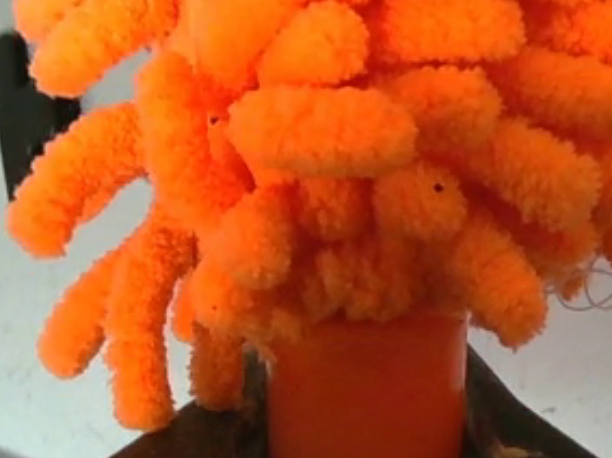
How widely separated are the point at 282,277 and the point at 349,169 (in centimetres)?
1.3

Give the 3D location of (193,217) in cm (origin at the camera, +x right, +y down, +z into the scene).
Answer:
(-1.1, -0.1, 8.5)

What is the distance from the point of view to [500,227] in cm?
8.4

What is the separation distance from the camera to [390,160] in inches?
2.90

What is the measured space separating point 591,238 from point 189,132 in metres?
0.04

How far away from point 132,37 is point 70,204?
0.064ft

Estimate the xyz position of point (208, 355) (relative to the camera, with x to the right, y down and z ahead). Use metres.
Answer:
(-0.011, 0.014, 0.096)

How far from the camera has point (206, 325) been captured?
0.286 ft

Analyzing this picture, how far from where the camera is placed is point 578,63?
8.1 cm

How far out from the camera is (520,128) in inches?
3.14

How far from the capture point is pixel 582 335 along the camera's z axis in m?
0.37

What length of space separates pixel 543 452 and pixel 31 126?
38.8 cm

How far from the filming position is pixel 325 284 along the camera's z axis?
0.08m

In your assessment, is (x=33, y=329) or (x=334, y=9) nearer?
(x=334, y=9)

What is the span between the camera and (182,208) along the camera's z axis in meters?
0.09

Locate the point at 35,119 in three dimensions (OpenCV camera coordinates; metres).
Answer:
(-0.132, -0.054, 0.434)

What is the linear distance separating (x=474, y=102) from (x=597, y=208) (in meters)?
0.02

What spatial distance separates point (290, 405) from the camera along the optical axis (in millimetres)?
94

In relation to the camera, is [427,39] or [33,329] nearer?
[427,39]
